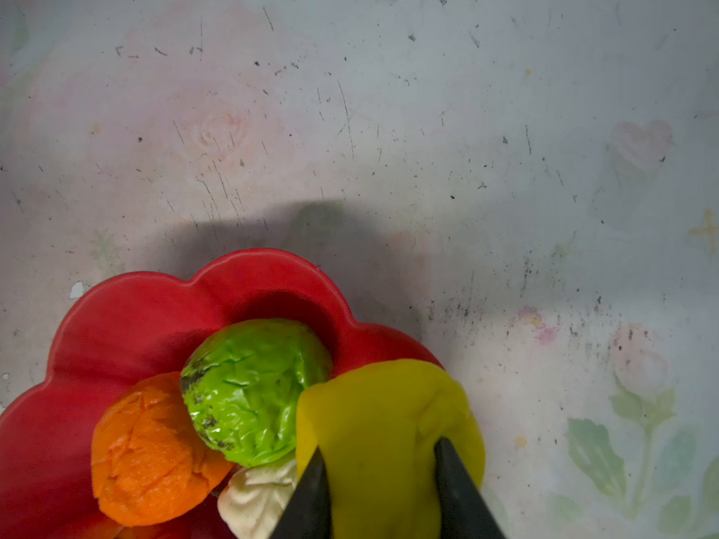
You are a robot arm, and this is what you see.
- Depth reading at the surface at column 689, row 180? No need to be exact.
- It's 0.18m away.
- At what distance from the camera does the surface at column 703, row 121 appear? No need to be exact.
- 0.19m, roughly.
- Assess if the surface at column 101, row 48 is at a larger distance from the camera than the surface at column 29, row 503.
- Yes
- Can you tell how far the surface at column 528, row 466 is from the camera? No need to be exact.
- Close to 0.18m.
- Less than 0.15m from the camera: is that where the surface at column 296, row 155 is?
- No
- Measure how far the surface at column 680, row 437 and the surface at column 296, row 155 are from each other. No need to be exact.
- Roughly 0.30m in a straight line.
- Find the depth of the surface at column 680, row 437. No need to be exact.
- The surface at column 680, row 437 sits about 0.17m away.
